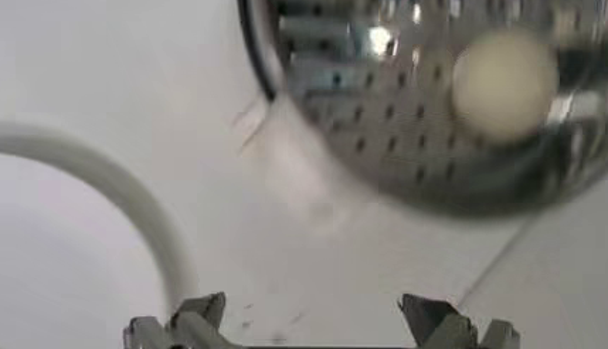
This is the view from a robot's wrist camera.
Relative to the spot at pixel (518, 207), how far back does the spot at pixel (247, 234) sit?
It's 17.8 centimetres farther away.
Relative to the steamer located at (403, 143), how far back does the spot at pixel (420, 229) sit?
It's 18.0 centimetres farther away.
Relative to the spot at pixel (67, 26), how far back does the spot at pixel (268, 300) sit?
It's 8.3 centimetres farther away.
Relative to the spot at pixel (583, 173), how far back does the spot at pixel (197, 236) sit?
It's 16.1 centimetres farther away.
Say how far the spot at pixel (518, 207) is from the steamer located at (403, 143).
9.2 centimetres
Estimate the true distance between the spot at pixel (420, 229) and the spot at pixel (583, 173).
roughly 23.7 centimetres
